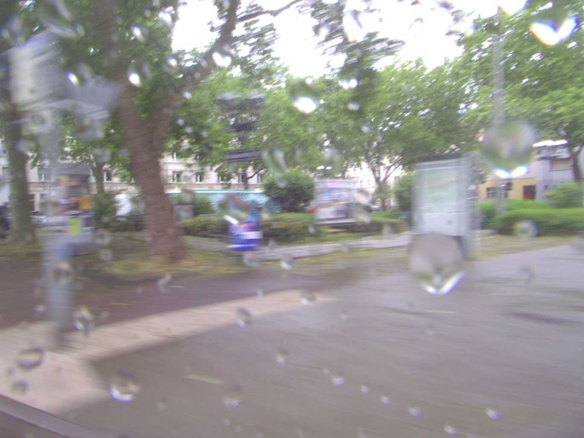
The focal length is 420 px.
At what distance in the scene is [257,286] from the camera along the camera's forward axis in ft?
24.4

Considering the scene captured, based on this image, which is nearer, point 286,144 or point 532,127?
point 286,144

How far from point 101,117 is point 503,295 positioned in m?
6.23

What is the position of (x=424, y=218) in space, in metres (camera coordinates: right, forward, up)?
(3.23, 10.75, 0.01)

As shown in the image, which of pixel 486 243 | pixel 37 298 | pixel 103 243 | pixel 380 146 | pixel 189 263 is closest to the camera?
pixel 37 298

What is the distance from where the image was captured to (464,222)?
9942 millimetres

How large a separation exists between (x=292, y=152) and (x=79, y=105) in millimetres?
38685

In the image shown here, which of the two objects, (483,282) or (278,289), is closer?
(278,289)

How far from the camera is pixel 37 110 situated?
4168 mm

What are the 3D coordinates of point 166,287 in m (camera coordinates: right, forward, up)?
(-2.32, 7.57, -1.21)

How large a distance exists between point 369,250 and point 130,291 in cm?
739

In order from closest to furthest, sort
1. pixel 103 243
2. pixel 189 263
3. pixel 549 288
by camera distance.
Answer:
1. pixel 549 288
2. pixel 189 263
3. pixel 103 243

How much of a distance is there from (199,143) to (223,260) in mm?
7326

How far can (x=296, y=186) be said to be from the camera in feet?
94.7

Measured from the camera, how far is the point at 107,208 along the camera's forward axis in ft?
76.4

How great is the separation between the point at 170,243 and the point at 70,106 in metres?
5.84

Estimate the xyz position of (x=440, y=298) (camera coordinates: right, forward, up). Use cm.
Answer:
(220, 656, -115)

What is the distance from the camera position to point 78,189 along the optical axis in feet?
40.3

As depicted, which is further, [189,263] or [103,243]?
[103,243]

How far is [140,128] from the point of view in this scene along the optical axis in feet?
32.6

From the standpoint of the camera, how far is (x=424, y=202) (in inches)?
422

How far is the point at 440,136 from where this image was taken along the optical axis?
52.0 meters

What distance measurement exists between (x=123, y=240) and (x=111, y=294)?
1141 cm
